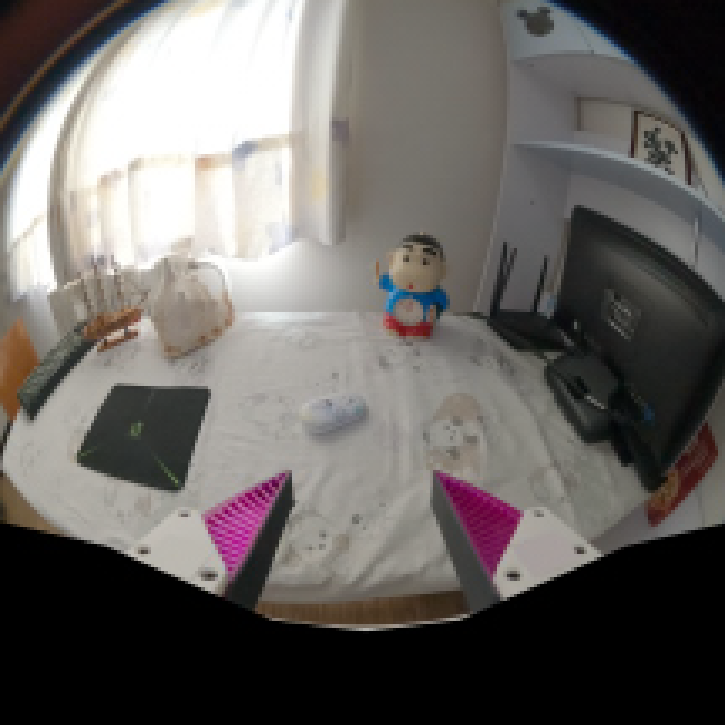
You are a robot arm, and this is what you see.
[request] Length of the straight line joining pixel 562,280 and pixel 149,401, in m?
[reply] Roughly 0.907 m in a straight line.
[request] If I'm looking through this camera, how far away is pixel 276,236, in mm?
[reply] Its depth is about 710 mm.
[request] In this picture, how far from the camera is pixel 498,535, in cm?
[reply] Pixel 498,535 sits about 8.4 cm away.
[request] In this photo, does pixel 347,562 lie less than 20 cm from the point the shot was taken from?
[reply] No
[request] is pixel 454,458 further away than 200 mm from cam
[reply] Yes
